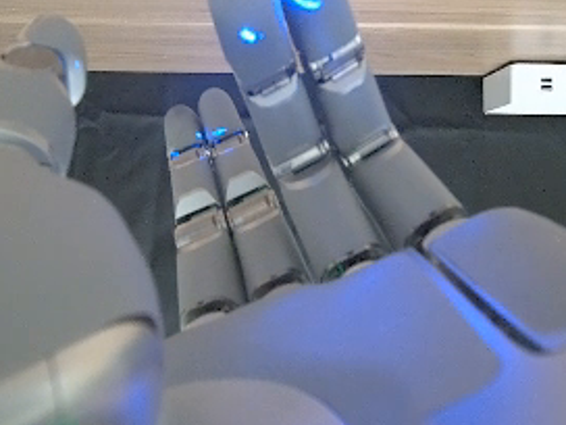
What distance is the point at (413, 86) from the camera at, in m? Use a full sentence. From the lens, the point at (413, 86) is about 0.588 metres away.
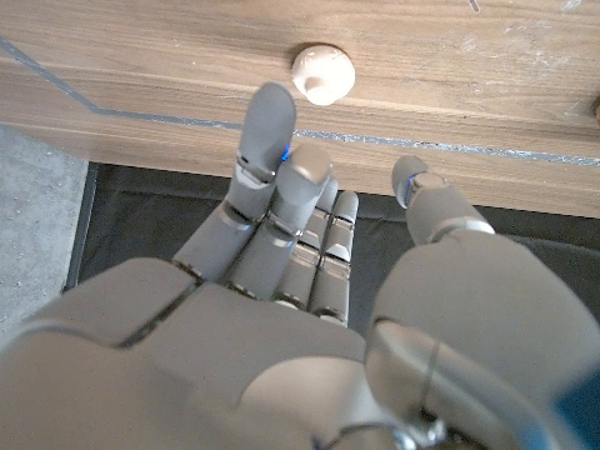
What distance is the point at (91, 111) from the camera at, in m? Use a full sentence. From the lens, the point at (91, 111) is about 0.381 metres away.
